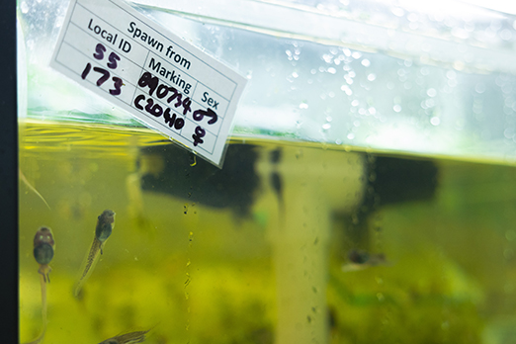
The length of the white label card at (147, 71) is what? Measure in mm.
72

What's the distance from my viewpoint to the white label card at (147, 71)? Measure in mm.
233

